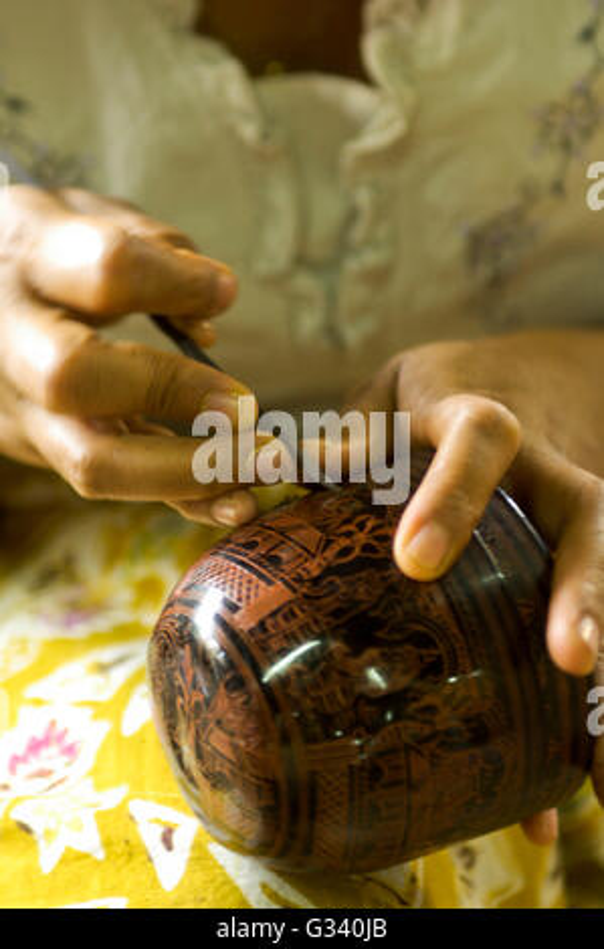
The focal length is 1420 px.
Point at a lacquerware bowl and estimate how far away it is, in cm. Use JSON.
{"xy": [364, 689], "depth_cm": 32.1}
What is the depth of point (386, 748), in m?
0.321
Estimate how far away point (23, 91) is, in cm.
47.7
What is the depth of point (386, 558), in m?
0.333
